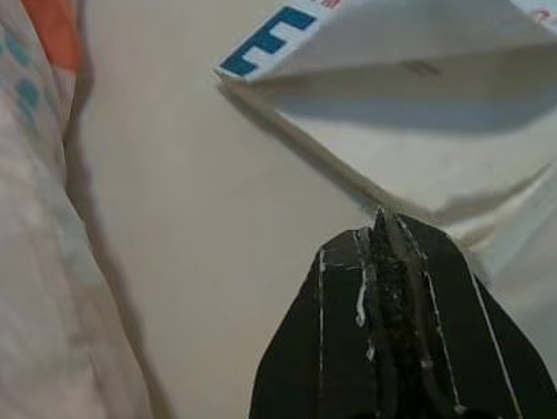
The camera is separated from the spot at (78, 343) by 13.9 cm.
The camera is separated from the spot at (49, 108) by 22.5 cm.
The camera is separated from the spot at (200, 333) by 19.1 cm.
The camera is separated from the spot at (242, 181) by 21.2 cm.
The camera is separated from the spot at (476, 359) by 6.4 cm.
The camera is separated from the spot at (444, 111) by 17.0 cm.
